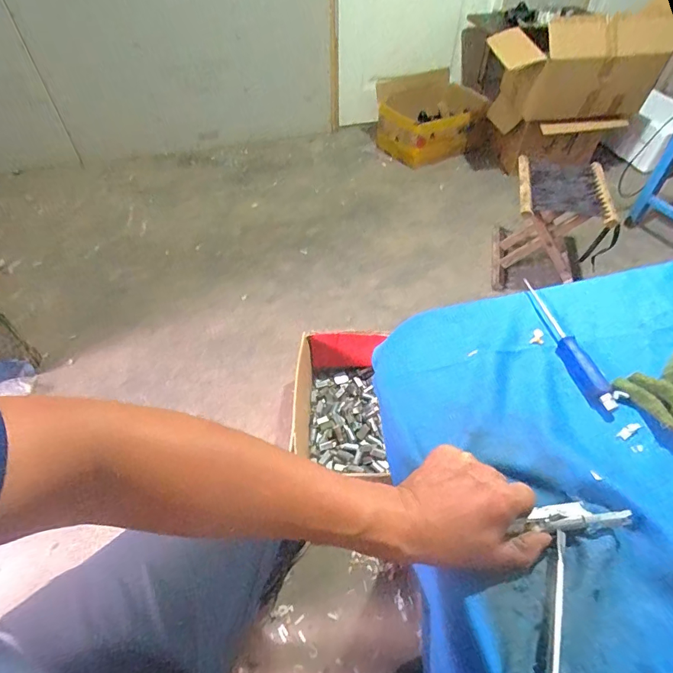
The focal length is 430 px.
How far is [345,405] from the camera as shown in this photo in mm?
1118

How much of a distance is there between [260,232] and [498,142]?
107.0cm

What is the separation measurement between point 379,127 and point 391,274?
3.090 ft

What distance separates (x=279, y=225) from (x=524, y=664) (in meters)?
1.582

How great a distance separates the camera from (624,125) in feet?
5.718

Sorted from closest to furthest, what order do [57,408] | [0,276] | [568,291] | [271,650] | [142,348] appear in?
[57,408] → [568,291] → [271,650] → [142,348] → [0,276]

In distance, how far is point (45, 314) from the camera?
148.9 centimetres

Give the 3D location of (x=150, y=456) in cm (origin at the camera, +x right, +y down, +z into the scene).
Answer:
(-11.1, 7.2, 25.9)

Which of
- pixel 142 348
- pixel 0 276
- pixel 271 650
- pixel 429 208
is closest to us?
pixel 271 650

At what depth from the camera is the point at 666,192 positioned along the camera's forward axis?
5.751 ft

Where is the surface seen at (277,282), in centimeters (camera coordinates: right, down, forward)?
(-20.0, -18.4, 147.5)

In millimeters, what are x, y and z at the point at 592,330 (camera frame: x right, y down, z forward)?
(297, -7, 502)

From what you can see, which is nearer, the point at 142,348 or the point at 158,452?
the point at 158,452

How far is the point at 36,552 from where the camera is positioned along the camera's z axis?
1.866ft

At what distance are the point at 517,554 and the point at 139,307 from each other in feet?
4.759

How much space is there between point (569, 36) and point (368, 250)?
40.37 inches

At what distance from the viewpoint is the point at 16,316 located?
1485mm

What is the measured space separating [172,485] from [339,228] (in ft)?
4.995

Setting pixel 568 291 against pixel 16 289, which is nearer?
pixel 568 291

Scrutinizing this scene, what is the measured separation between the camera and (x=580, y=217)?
4.358 feet

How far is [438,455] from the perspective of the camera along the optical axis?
0.362 meters

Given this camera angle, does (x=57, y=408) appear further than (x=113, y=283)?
No

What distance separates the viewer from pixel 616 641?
31.1cm
